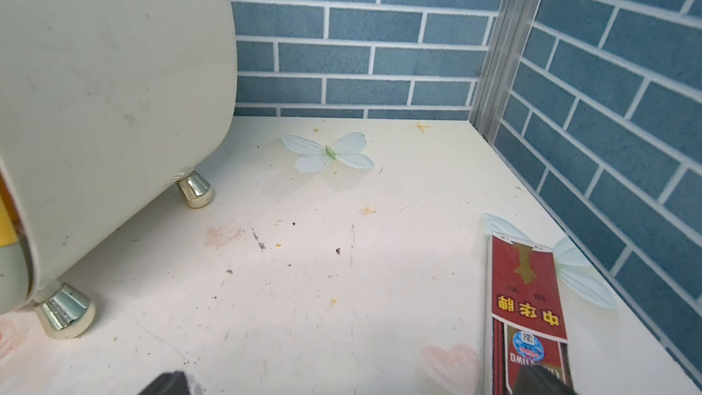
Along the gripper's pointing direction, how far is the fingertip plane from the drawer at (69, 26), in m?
0.088 m

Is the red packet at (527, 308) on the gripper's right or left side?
right

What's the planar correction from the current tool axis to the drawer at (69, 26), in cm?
left: 11.2 cm / up: 7.9 cm

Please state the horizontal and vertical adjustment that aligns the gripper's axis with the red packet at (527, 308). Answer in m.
right: 0.130 m / down: 0.094 m

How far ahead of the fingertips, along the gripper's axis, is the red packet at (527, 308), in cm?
12.1 cm

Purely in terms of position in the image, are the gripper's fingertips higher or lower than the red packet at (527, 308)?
lower

